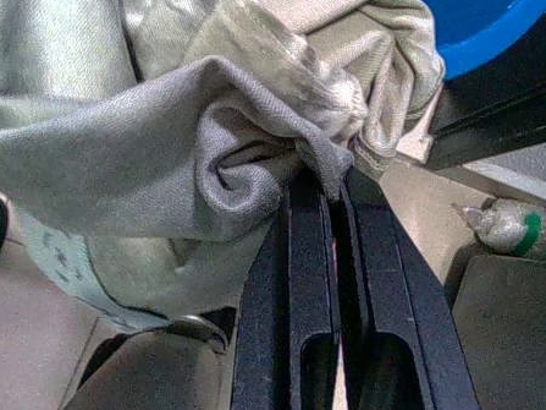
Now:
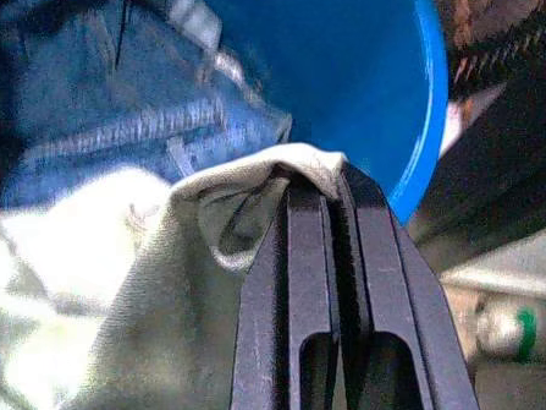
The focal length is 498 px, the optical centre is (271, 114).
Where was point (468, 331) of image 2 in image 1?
[470, 223]
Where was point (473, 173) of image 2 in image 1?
[543, 56]
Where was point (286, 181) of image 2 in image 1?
on the gripper
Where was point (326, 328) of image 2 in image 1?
on the gripper
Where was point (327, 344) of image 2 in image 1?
on the gripper
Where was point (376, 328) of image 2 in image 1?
on the gripper
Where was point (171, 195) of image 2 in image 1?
moved
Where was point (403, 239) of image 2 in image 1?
on the gripper
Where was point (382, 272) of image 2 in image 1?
on the gripper
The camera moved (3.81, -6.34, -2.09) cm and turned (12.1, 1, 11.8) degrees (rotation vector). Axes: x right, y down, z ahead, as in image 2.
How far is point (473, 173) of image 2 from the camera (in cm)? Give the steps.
In image 1: (543, 56)
Lens distortion: small
Corrected for the turn = (543, 56) rotated by (-12.1, -1, -11.8) degrees = (522, 108)
Disparity in y = 108 - 173 = -65 px
Pixels from centre = 108 - 114 = -6 px
Depth = (focal length · move down - pixels from centre · move ahead) / disparity = (498 · (-6.34) - (-6) · (-2.09)) / (-65) = (-3157.32 - 12.54) / (-65) = -3169.86 / (-65) = 48.8 cm
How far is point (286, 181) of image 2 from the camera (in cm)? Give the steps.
In image 1: it moves with the camera, so can't triangulate
Depth ≈ 9.5 cm
